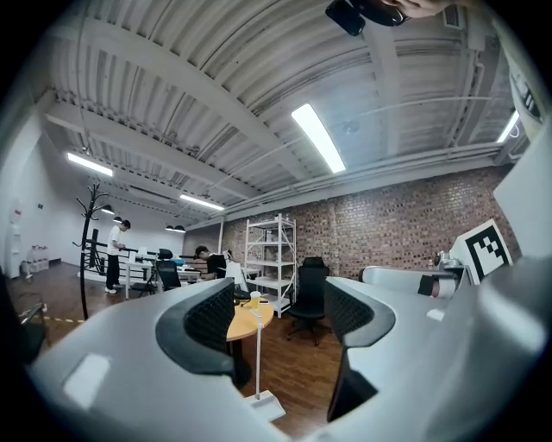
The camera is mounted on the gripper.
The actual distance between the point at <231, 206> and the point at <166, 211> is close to 3.09 meters.
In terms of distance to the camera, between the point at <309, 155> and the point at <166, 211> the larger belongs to the point at <166, 211>.
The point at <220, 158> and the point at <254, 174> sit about 0.84 meters from each other.
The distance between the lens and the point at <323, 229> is 2.53 meters.
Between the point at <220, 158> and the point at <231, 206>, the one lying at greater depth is the point at <231, 206>.
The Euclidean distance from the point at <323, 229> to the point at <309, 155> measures 1.45 meters.
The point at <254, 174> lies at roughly 2.85 meters from the camera.
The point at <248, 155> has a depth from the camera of 2.25 meters.
